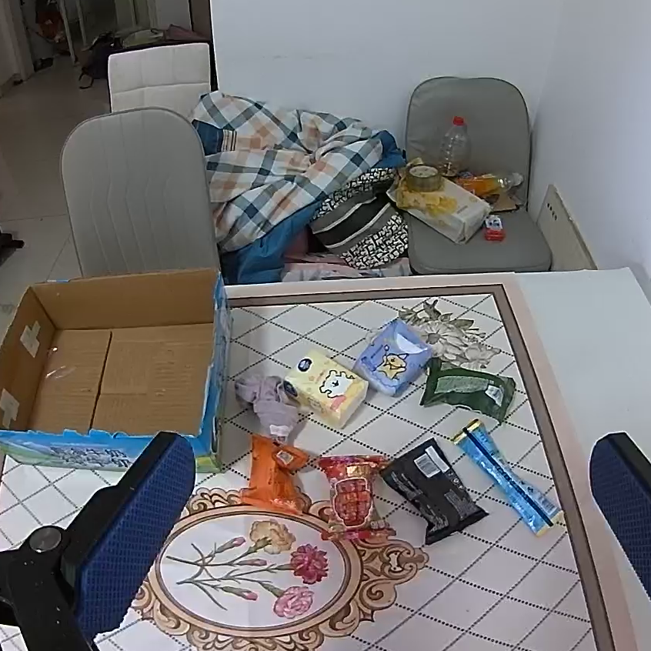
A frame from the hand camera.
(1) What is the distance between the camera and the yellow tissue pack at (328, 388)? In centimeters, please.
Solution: 62.6cm
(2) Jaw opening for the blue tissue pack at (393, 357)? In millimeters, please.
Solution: 103mm
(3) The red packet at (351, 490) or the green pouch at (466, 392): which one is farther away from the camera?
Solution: the green pouch
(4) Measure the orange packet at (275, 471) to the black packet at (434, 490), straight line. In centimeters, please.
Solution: 20.0cm
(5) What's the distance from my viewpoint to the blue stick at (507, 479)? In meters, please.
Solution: 0.577m
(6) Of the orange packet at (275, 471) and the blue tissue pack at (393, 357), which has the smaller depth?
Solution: the orange packet
